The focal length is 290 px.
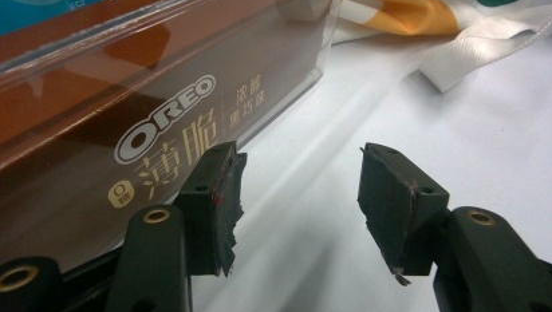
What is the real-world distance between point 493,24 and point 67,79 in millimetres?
278

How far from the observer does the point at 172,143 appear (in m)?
0.103

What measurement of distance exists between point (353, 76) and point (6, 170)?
0.579 ft

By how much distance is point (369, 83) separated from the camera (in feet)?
0.615

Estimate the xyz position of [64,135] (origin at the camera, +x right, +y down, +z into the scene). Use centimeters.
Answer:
(-5.0, -0.5, 6.8)

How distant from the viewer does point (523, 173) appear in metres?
0.152

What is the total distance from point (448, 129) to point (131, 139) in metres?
0.165

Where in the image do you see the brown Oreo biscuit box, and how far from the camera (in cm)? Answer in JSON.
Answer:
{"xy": [122, 122], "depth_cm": 8.0}

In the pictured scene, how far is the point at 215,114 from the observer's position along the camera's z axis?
0.116 metres

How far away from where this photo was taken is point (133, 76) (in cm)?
7.8

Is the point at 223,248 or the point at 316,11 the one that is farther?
the point at 316,11

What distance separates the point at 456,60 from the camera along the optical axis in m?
0.160

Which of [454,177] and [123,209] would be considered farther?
[454,177]

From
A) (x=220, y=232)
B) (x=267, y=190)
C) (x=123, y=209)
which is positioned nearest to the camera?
(x=220, y=232)

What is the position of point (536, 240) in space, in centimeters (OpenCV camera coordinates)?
(11.5, 3.7, 12.9)

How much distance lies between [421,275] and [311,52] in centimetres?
12.8

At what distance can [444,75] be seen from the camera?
0.169 meters

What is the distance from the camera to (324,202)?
13.1 centimetres
